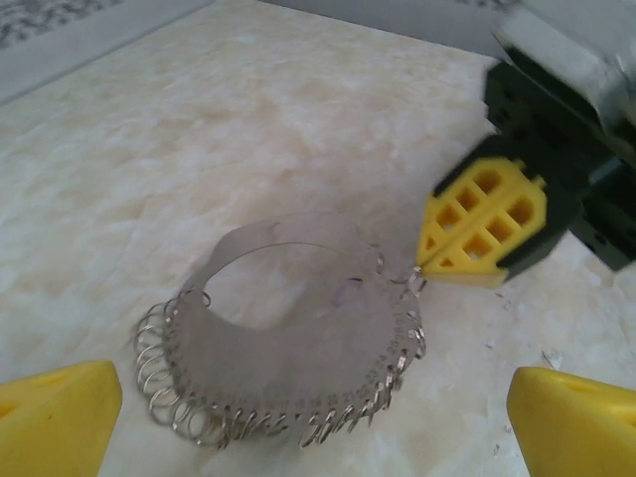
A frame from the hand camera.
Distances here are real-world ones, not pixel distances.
line length pixel column 611, row 231 to pixel column 430, row 215 - 8.1 cm
line length pixel column 300, row 56 to pixel column 459, row 271 - 47.4 cm
line length pixel column 280, row 195 to pixel column 145, row 311 - 15.4 cm
pixel column 145, row 311 camera distance - 27.9 cm
pixel column 611, row 231 depth value - 17.6 cm
shallower of pixel column 523, row 30 and pixel column 430, row 215 - pixel column 523, row 30
pixel column 459, row 271 distance to camera - 17.5 cm
pixel column 300, row 56/pixel column 280, row 195 farther from lens - pixel column 300, row 56
